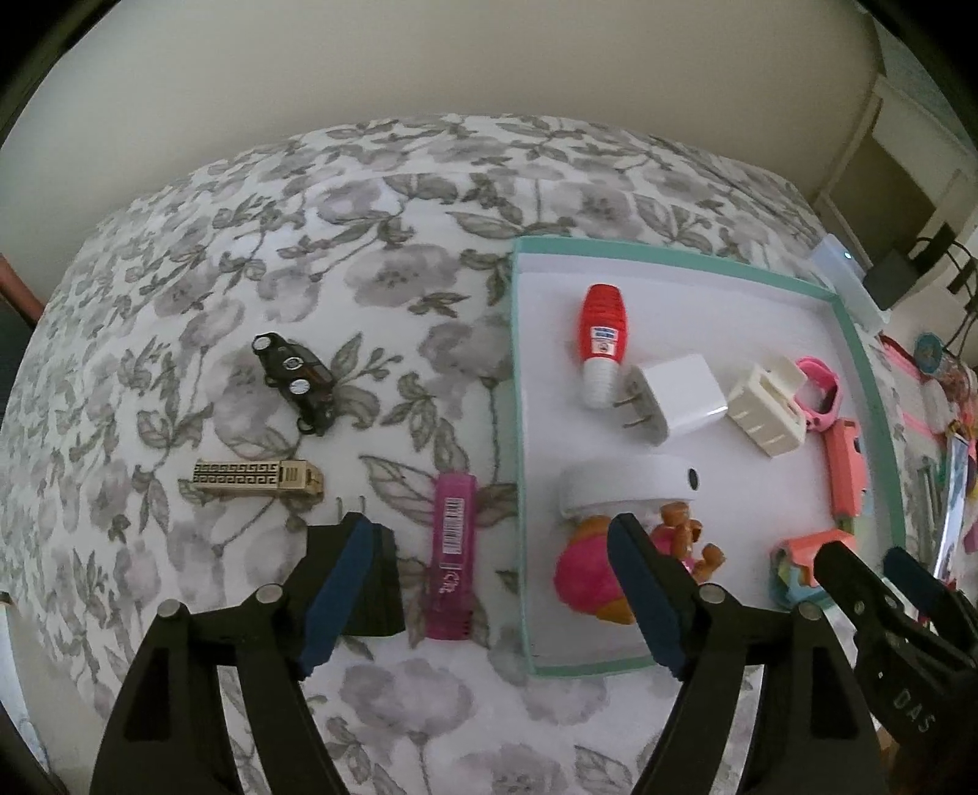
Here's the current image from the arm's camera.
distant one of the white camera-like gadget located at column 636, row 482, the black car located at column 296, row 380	black car
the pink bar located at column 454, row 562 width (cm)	1.9
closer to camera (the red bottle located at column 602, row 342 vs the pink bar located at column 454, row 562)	pink bar
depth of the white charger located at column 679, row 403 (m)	0.167
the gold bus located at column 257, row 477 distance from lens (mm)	168
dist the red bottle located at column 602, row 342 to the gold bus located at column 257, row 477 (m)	0.195
